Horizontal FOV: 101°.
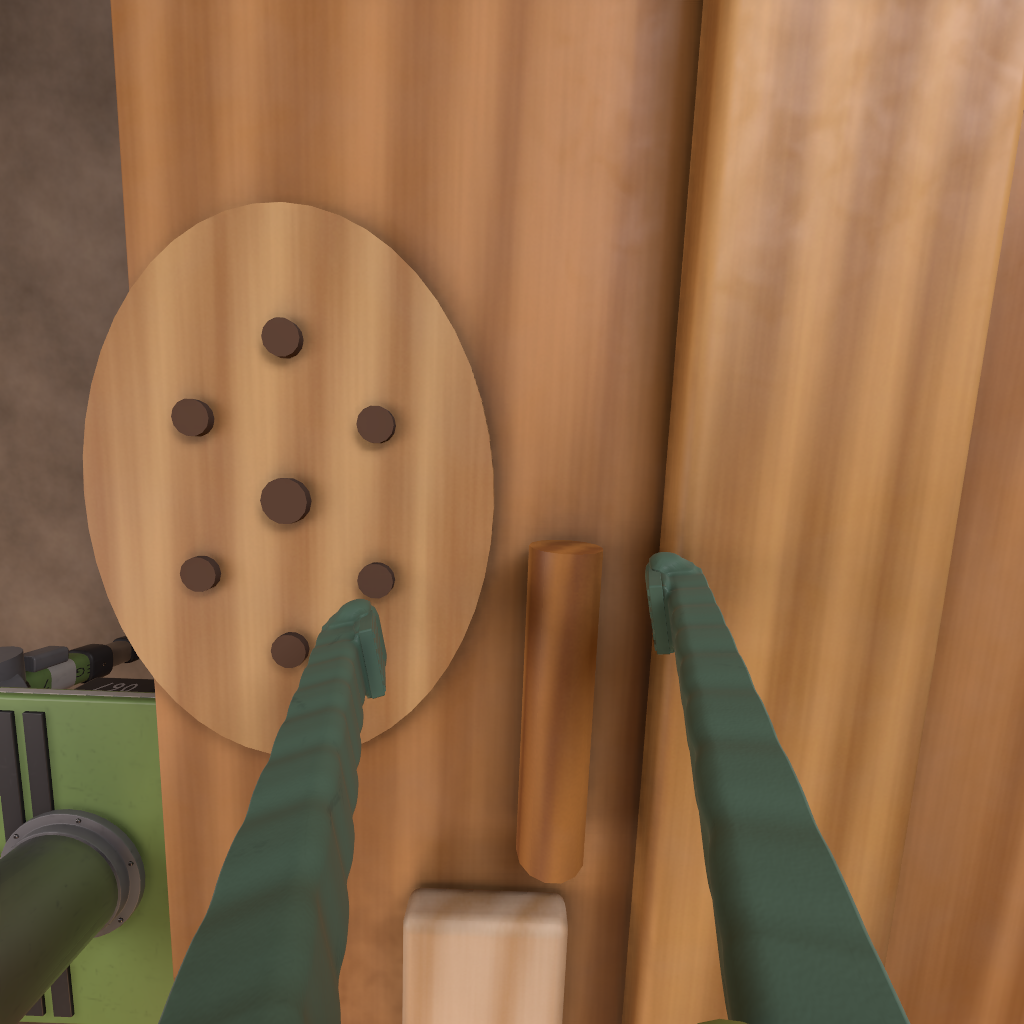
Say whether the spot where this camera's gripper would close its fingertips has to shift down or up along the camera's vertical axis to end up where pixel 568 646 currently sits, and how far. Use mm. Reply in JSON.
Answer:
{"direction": "down", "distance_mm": 21}

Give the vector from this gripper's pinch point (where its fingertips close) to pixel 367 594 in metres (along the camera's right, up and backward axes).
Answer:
(-0.091, 0.003, -0.031)

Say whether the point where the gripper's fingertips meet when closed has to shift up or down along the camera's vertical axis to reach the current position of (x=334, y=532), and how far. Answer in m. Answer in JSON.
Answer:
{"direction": "up", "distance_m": 0.041}

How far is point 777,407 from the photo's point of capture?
0.225 metres

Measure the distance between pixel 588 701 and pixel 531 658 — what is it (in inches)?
1.63

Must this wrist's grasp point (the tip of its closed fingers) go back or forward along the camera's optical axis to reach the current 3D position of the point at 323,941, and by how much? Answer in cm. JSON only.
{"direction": "back", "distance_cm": 15.8}

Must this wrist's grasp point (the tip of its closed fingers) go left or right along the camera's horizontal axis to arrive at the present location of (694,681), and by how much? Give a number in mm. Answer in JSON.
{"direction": "right", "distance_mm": 48}

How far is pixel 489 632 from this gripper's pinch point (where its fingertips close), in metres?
0.058

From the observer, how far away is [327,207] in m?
0.247

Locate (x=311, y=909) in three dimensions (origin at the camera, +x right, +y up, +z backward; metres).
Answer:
(-0.033, -0.066, -0.069)

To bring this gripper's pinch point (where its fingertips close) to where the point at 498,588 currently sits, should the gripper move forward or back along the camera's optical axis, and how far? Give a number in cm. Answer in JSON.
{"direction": "forward", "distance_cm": 4.6}

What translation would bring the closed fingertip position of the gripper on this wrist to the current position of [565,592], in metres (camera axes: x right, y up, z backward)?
(0.028, 0.010, -0.002)

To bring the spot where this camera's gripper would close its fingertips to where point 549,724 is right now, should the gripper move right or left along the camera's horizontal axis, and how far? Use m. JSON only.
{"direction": "right", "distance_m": 0.020}

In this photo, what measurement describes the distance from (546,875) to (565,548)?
7.71 inches

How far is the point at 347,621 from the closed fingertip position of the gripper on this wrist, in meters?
0.085

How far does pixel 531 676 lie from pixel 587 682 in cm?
3.2

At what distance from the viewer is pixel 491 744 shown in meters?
0.286

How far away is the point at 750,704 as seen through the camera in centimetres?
9.8

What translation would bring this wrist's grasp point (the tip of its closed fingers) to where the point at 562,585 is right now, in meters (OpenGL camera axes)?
(0.026, 0.014, -0.001)

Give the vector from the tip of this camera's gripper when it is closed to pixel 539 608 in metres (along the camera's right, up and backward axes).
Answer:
(0.014, -0.001, -0.009)
